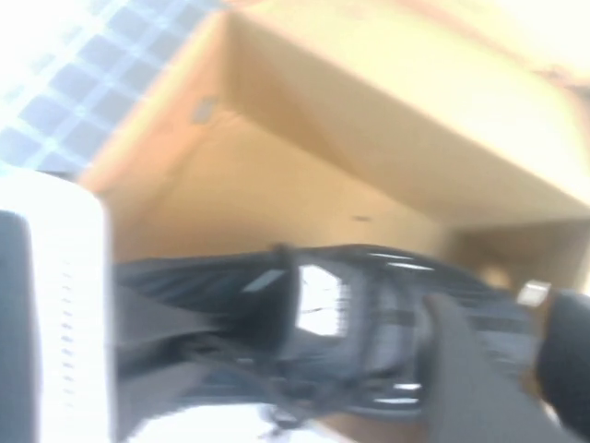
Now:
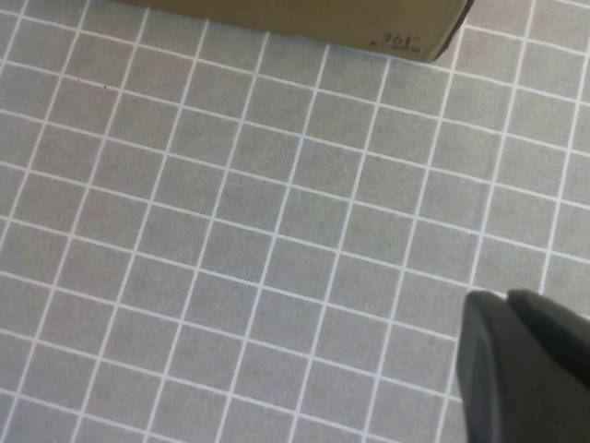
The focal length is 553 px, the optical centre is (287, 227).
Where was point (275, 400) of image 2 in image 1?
out of view
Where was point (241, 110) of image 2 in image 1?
out of view
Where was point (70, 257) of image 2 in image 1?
out of view
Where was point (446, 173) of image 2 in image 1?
out of view
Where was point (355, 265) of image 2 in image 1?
out of view
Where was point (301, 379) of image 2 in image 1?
out of view
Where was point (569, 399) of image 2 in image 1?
on the gripper
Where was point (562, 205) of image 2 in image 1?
out of view
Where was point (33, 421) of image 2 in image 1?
out of view
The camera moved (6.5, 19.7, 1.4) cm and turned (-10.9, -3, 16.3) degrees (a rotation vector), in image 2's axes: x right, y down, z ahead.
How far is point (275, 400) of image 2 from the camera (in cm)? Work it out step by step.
Same point in image 1: out of view, so can't triangulate
Depth by eye ≈ 38.4 cm
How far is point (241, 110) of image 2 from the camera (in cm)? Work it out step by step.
Same point in image 1: out of view, so can't triangulate
Depth by eye ≈ 42.4 cm
